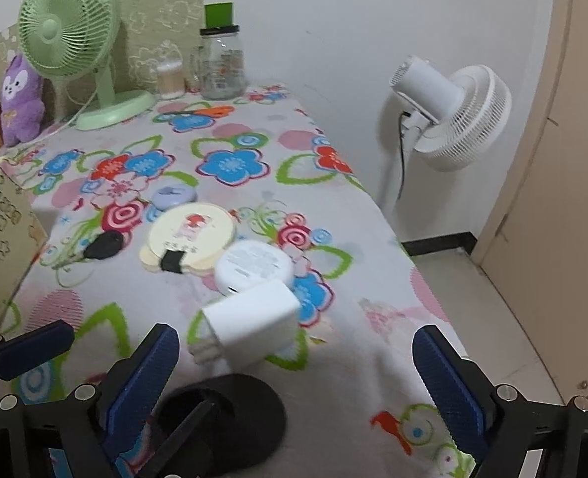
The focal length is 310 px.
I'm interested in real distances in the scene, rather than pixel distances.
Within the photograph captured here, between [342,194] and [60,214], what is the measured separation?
11.99 inches

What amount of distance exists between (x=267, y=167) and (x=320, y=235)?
0.122 metres

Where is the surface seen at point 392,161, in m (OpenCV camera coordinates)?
(0.300, -0.238, 0.882)

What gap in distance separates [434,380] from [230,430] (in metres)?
0.100

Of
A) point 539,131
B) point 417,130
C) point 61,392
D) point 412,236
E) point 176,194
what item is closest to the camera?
point 61,392

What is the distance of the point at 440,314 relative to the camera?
0.634 feet

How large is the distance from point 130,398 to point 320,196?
0.247m

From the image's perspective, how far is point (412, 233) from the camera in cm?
117.1

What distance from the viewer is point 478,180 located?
100.9cm

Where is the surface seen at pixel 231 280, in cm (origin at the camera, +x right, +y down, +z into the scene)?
(-3.9, 2.6, 19.0)

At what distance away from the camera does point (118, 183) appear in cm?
30.6

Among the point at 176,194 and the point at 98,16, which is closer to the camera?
the point at 176,194

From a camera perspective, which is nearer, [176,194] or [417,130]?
[176,194]

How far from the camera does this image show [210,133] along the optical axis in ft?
1.305

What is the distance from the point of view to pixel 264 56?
1.996ft

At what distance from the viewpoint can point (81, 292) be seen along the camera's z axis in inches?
7.66

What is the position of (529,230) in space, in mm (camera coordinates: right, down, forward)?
(893, -36, 910)

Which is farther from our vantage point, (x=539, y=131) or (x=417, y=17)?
(x=539, y=131)

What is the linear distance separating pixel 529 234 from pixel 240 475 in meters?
1.227

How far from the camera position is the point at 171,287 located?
20.6 cm

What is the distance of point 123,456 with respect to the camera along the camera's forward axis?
0.114 metres

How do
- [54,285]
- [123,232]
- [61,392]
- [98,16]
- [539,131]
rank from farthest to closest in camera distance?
[539,131]
[98,16]
[123,232]
[54,285]
[61,392]

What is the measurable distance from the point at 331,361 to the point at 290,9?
27.23 inches
